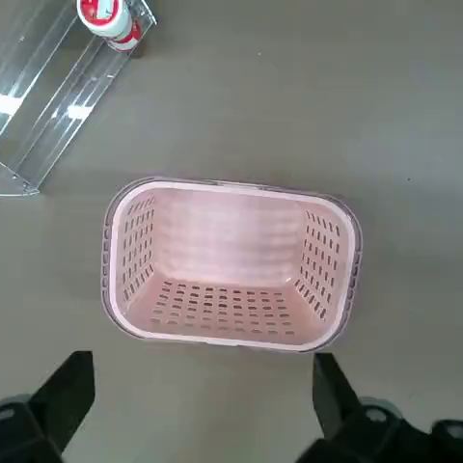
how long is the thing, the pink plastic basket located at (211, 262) 0.298 m.
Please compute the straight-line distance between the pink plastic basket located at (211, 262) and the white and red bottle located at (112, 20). 0.362 m.
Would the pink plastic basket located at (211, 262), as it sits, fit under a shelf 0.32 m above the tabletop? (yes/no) Yes.
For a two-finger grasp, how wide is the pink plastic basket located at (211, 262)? 0.198 m.
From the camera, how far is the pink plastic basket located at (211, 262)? 0.612 m.
